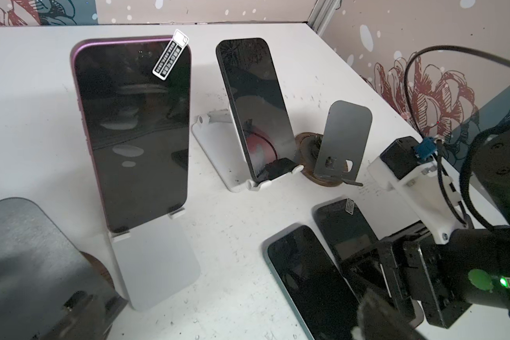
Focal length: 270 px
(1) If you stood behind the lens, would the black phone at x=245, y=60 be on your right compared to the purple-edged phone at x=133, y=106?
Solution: yes
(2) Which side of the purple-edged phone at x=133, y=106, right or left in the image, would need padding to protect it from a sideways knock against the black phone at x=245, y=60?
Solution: right
